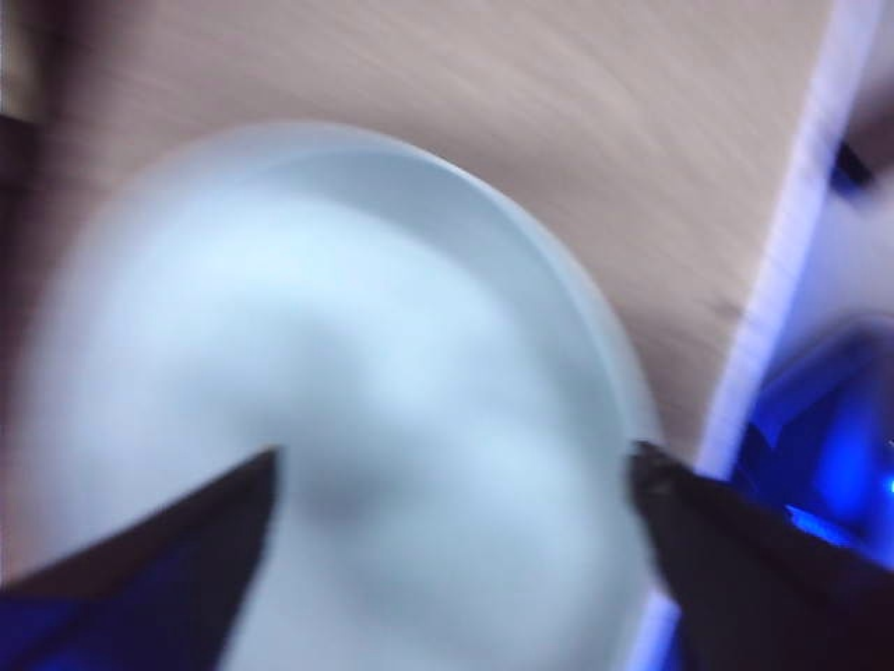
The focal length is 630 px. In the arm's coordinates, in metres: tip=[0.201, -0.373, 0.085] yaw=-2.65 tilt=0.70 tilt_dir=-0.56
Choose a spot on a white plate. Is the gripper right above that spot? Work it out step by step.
White plate: pixel (309, 287)
Spot straight below the gripper: (538, 470)
Gap right in the image ≈ -0.070 m
Gap up in the image ≈ 0.060 m
Image right, in the arm's axes = (cos(yaw), sin(yaw)) = (cos(-2.65), sin(-2.65)) = (-0.882, -0.472)
Image up, in the arm's axes = (-sin(yaw), cos(yaw)) = (0.472, -0.882)
Move = gap right · image right + gap up · image up = -0.070 · (-0.882, -0.472) + 0.060 · (0.472, -0.882) = (0.090, -0.020) m
New position = tip + move = (0.201, -0.373) + (0.090, -0.020) = (0.291, -0.393) m
Distance to move = √(0.090² + (-0.020)²) = 0.092 m
Lined up (within 0.02 m)? 0.092 ≥ 0.02, so no
